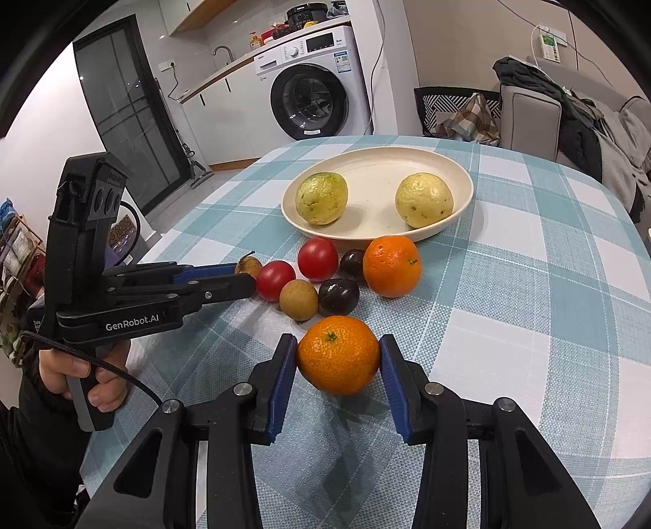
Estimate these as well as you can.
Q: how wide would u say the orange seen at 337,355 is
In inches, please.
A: Around 1.5 inches, I'd say.
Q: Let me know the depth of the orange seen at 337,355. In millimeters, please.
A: Depth: 104 millimeters.
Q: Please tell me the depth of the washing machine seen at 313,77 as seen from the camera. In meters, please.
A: 0.906 meters from the camera.
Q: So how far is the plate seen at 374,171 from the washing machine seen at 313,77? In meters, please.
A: approx 1.061 meters
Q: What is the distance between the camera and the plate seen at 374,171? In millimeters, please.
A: The depth is 290 millimeters.
